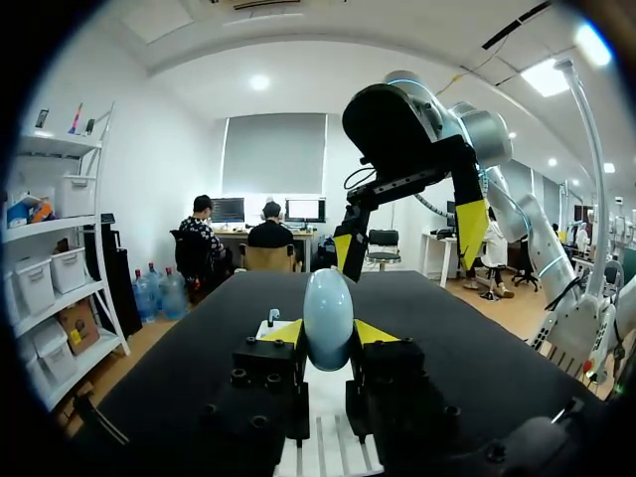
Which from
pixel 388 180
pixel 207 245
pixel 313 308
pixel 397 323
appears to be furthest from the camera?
pixel 207 245

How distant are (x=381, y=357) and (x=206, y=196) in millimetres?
2165

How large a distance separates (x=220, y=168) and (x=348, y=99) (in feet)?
6.837

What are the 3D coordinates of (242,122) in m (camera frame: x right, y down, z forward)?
(-1.313, -1.848, 2.656)

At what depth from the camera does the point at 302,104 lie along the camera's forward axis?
8.060 ft

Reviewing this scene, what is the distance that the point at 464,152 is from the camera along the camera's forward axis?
0.126 metres

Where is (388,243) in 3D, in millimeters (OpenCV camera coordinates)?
(622, 15, 2118)

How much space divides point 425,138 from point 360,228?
0.102m

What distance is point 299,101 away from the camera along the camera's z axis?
236.6 centimetres

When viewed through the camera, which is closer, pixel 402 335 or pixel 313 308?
pixel 313 308

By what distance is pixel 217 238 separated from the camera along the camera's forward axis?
183.6cm

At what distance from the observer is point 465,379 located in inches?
7.84

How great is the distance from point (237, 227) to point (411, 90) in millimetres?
2670

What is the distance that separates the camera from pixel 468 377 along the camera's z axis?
0.202 meters

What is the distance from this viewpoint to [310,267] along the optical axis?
2.650 m

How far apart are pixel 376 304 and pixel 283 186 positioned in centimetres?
263.0

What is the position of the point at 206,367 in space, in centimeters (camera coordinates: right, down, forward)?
(-17.7, 18.1, 22.6)

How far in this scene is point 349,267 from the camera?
0.547 feet

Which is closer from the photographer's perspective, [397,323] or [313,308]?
[313,308]

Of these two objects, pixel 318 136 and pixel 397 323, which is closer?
pixel 397 323

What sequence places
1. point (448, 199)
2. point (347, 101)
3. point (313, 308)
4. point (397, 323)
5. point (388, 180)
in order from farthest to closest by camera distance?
point (448, 199) → point (347, 101) → point (397, 323) → point (388, 180) → point (313, 308)

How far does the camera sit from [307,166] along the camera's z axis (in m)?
2.814

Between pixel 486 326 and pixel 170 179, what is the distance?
9.517ft
